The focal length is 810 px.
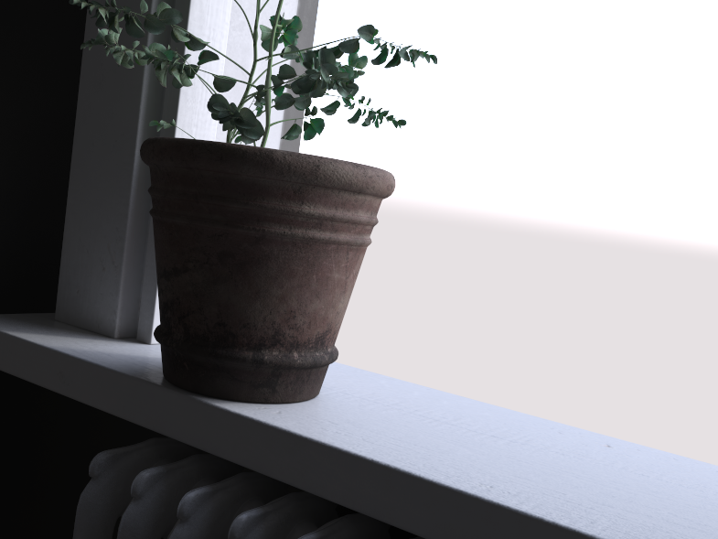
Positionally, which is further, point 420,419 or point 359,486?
point 420,419

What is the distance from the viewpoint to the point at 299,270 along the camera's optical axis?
1076mm

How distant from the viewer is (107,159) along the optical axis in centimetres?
144

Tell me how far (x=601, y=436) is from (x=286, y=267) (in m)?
0.54

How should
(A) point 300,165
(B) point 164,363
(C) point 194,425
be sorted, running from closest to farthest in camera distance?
(A) point 300,165 → (C) point 194,425 → (B) point 164,363

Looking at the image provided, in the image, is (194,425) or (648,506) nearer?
(648,506)

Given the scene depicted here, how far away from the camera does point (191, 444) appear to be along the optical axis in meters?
1.09

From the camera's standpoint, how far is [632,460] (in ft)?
3.61

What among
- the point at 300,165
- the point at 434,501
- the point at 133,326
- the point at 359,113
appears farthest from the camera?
the point at 133,326

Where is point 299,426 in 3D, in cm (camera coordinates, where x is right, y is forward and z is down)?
(-8, 102, 20)

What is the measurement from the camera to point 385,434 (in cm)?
105

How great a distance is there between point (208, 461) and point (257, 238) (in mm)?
335

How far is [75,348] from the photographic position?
1.30 meters

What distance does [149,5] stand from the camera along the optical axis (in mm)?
1390

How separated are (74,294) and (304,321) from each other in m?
0.60

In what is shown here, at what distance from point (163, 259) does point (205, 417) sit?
0.74 ft

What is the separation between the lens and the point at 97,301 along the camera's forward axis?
145 cm

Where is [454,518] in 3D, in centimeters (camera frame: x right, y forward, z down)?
(10, 87, 27)

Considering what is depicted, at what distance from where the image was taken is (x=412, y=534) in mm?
1238

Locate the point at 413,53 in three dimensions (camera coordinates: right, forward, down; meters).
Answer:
(0.08, 1.14, -0.30)

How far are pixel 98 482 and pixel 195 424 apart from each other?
16 cm

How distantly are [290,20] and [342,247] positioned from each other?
0.39 metres

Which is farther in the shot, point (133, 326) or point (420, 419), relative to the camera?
point (133, 326)
